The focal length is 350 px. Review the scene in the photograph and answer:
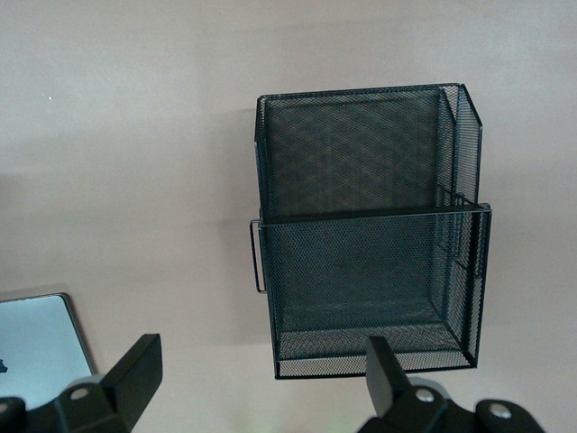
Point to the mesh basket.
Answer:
(370,262)

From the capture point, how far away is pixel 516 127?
0.487 meters

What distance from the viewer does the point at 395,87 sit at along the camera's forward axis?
0.467 metres

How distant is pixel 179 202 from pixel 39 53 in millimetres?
270

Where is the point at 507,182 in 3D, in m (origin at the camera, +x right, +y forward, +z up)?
(0.317, 0.508, 0.052)

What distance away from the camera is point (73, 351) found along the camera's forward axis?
1.920 feet

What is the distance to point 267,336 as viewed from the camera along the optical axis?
582 millimetres

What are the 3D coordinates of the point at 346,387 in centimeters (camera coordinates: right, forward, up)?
(9.8, 60.8, -29.7)

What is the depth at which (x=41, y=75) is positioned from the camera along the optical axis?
474mm

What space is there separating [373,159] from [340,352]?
0.267 metres

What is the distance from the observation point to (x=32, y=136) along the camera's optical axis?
0.496 metres

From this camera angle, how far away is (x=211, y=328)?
0.579 m

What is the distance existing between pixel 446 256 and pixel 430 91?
228 mm

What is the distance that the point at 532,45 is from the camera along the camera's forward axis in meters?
0.459

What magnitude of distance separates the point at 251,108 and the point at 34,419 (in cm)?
43.7

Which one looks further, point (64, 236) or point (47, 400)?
point (47, 400)

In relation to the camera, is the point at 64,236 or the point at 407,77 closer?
the point at 407,77

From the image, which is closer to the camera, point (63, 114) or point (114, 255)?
point (63, 114)
